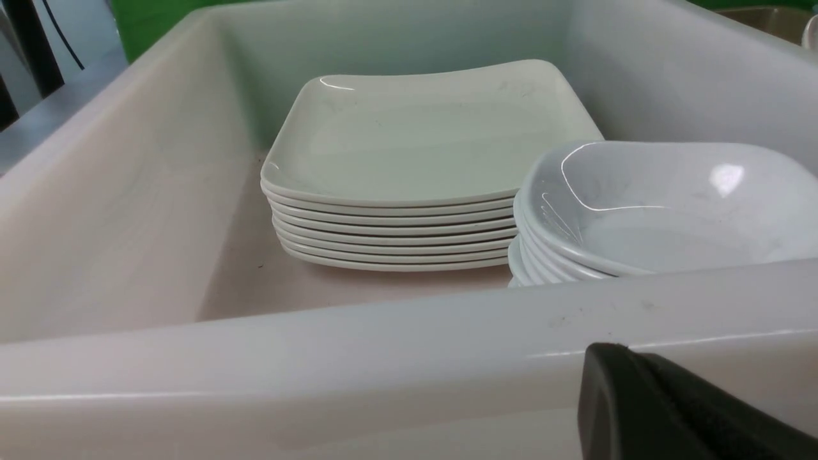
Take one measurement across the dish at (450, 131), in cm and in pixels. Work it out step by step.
Actual size ≈ 23.7 cm
Edge pixels: (270, 149), (594, 124)
Size in pixels = √((594 − 270)² + (149 − 124)²) = 325 px
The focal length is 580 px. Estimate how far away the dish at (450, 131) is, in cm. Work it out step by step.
Distance = focal length × actual size / size in pixels = 580 × 23.7 / 325 = 42.3 cm
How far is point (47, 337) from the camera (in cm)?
24.0
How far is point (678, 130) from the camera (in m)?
0.41
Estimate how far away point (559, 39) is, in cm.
57.1
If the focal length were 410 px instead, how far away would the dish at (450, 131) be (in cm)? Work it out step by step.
Distance = focal length × actual size / size in pixels = 410 × 23.7 / 325 = 29.9 cm
